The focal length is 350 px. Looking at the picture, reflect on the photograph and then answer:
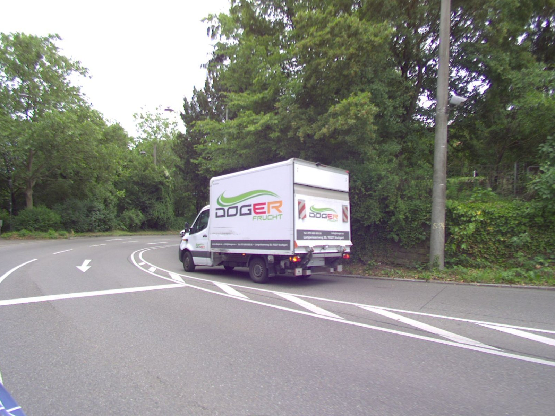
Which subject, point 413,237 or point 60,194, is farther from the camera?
point 60,194

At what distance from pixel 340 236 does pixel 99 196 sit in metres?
34.5

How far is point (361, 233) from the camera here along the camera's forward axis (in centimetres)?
905

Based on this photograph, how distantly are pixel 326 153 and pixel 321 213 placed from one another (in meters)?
6.46

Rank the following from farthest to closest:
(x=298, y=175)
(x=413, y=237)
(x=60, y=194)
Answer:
(x=60, y=194), (x=413, y=237), (x=298, y=175)

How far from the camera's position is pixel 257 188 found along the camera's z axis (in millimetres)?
9054

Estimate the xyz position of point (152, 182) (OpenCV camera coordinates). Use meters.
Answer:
(-15.41, -3.03, 41.92)

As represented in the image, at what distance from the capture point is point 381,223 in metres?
11.0

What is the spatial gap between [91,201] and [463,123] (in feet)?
106

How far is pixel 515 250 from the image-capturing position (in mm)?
9364

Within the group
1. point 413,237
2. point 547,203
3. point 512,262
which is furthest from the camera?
point 413,237

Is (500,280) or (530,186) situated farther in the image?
(530,186)

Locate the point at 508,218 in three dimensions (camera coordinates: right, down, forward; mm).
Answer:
(6058, 280, 9433)

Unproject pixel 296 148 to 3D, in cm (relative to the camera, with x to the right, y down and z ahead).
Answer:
(68, -207, 1241)

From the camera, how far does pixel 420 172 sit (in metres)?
11.7

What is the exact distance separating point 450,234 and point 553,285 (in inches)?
104

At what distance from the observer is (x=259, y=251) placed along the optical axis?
8885 millimetres

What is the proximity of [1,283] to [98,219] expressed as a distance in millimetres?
27297

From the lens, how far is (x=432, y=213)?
1050cm

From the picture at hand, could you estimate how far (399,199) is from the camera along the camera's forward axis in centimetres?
1049

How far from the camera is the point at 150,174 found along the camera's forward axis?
42830 mm

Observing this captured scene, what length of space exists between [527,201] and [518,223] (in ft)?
2.41

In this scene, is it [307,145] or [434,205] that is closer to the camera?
[434,205]
